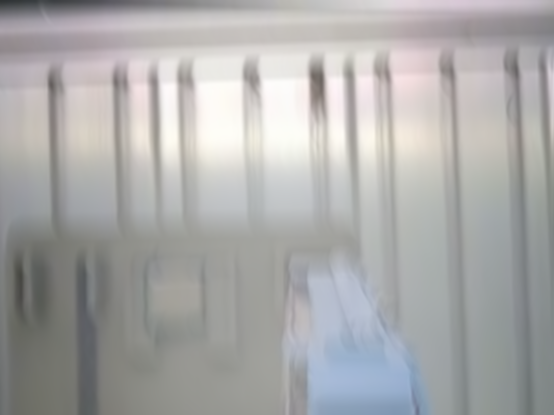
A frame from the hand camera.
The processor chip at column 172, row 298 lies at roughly 0.42 metres from the camera.
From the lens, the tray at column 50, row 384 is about 0.43 metres away.
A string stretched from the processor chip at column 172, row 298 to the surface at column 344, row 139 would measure 0.14 metres.
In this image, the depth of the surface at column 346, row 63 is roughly 0.45 metres.
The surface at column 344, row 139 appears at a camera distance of 0.44 metres.
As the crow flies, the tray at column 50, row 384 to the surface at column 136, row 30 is 0.22 metres.
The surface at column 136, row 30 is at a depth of 0.45 metres.
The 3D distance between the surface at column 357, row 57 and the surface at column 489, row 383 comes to 0.21 metres.
